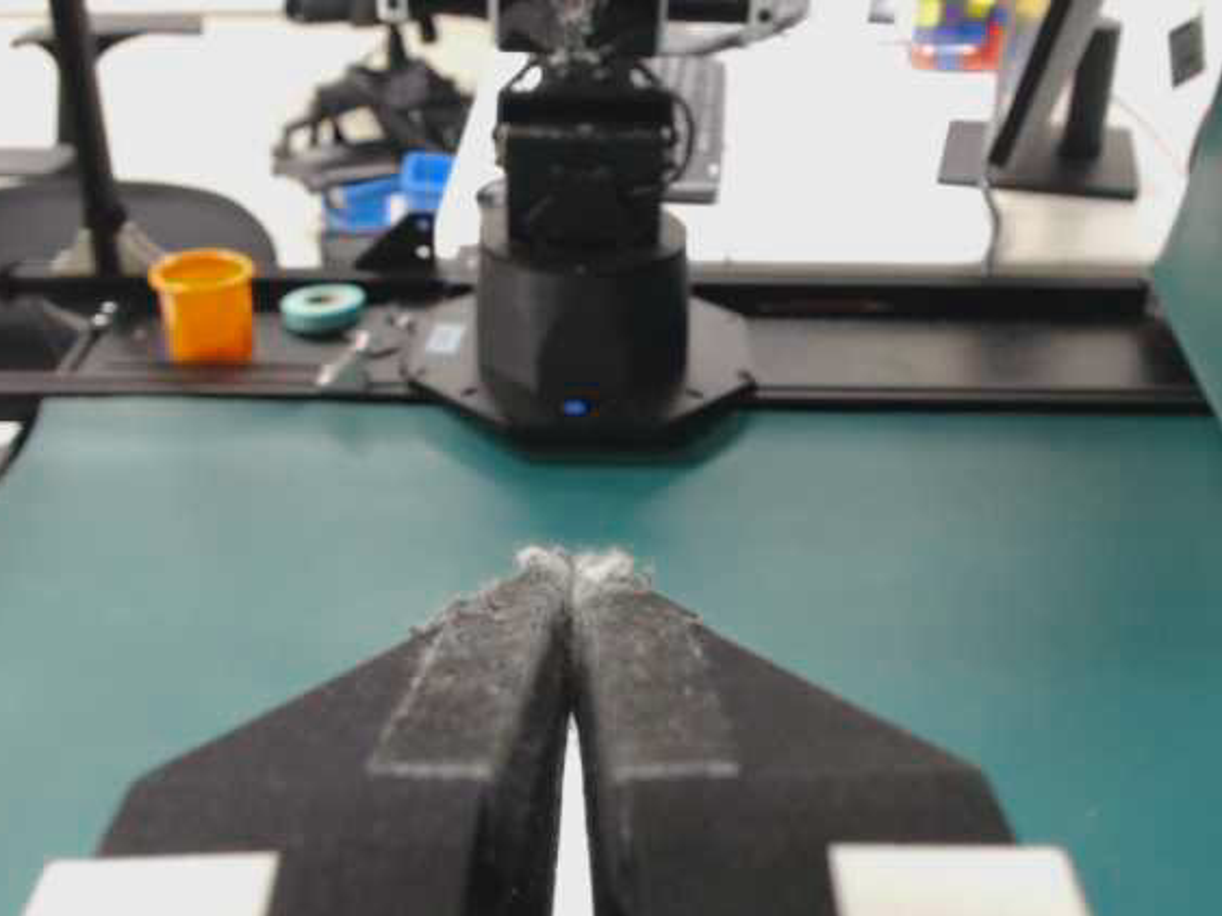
How broad is the orange cup at (200, 283)?
Answer: Approx. 0.053 metres
